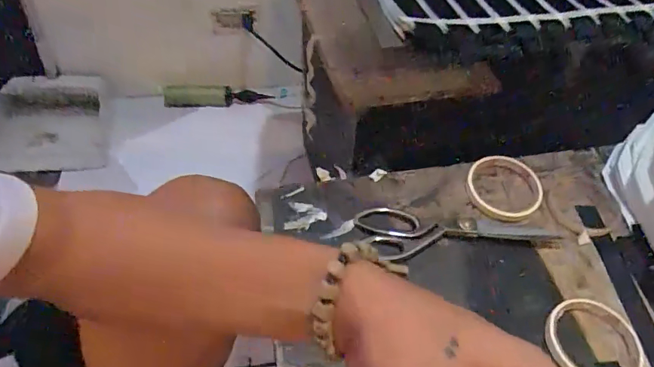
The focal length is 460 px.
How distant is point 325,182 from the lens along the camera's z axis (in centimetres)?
57.0

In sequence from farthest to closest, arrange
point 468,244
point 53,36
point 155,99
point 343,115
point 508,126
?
1. point 155,99
2. point 53,36
3. point 343,115
4. point 508,126
5. point 468,244

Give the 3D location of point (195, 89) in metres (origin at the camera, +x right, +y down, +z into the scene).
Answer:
(-0.339, -0.244, 1.198)

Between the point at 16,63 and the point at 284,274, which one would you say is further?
the point at 16,63

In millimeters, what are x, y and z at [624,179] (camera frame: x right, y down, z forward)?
(372, -5, 573)

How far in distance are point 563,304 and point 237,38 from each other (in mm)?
939

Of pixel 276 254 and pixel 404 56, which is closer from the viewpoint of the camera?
pixel 276 254

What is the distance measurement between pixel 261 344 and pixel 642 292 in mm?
578

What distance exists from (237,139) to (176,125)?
17.0 centimetres

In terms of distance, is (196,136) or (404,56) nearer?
(404,56)

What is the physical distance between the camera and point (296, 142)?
1280mm

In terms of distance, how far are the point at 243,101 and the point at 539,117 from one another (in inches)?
31.96

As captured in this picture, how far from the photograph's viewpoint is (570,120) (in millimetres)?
630

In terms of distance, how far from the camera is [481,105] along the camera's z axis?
0.628 meters

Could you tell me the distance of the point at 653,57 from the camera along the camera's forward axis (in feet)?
1.852

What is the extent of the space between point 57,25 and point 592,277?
118.8cm

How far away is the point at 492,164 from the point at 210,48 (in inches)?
33.73

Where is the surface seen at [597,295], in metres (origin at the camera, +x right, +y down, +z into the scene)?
(0.289, 0.119, 0.491)

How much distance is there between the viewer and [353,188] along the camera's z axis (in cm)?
57.3

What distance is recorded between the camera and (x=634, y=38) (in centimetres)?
54.6

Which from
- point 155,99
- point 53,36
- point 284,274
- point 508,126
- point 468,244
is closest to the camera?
point 284,274

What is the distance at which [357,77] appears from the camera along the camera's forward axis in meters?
0.659

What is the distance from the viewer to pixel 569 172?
0.597m
